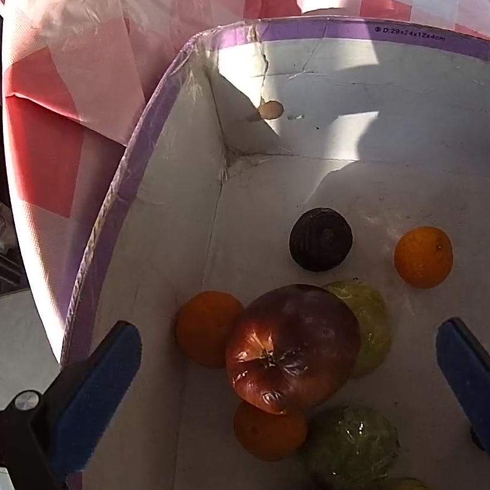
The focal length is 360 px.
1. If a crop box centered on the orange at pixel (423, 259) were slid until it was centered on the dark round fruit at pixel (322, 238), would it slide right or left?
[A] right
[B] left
[B]
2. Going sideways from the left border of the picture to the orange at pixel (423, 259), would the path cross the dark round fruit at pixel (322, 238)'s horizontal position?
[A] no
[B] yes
[B]
